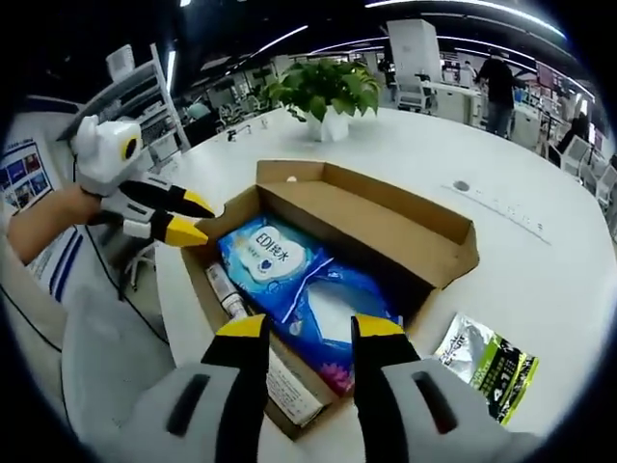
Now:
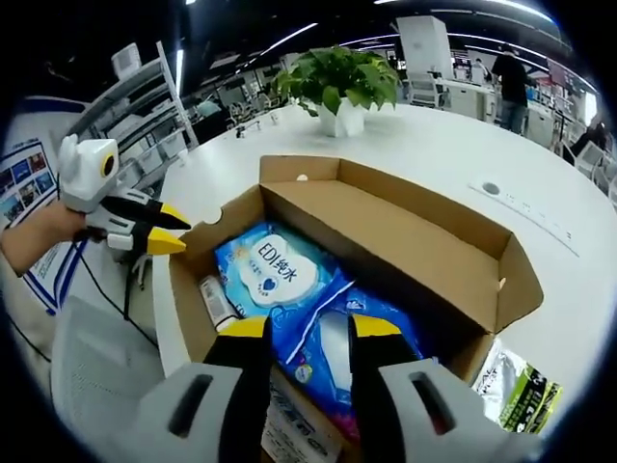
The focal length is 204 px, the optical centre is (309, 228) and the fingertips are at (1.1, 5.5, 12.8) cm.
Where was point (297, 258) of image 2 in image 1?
[288, 243]
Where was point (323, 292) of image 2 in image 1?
[309, 267]
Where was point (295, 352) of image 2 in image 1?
[289, 314]
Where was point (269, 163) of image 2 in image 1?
[264, 167]
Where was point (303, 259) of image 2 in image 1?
[293, 244]
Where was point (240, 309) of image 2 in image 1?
[242, 286]
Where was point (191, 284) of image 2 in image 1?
[199, 268]
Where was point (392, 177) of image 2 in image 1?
[370, 179]
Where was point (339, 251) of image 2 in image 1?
[322, 236]
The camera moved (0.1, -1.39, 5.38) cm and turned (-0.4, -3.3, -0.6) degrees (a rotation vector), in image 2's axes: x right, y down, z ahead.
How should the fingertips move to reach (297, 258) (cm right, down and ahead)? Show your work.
In image 1: (288, 243)
Lens distortion: small
Corrected for the turn = (288, 243) rotated by (0.4, 3.3, 0.6) degrees = (300, 241)
Shift in y = 241 − 258 = -17 px
Pixels from centre = 241 − 228 = 13 px
Depth = (focal length × move down − pixels from centre × move ahead) / shift = (204 × (-1.39) − 13 × 5.38) / (-17) = (-283.56 − 69.94) / (-17) = -353.5 / (-17) = 20.8 cm
Right of the camera = (x − centre x) × depth / focal length = (297 − 309) × 20.8 / 204 = -1.2 cm
Down from the camera = (y − centre y) × depth / focal length = (258 − 228) × 20.8 / 204 = 3.1 cm
Offset = (right, down, depth) − fingertips = (-1.2, 3.1, 20.8) − (1.1, 5.5, 12.8) = (-2.3, -2.4, 8.0) cm
Would the fingertips close on that exact spot? no
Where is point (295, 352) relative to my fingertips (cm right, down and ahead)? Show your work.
In image 1: (289, 314)
Lens distortion: too large to triangulate
Estimated depth ≈ 14.0 cm
Right of the camera ≈ -1.1 cm
Down from the camera ≈ 9.9 cm
Offset = (right, down, depth) − fingertips = (-1.1, 9.9, 14.0) − (1.1, 5.5, 12.8) = (-2.2, 4.4, 1.2) cm
Would the fingertips close on that exact spot? no
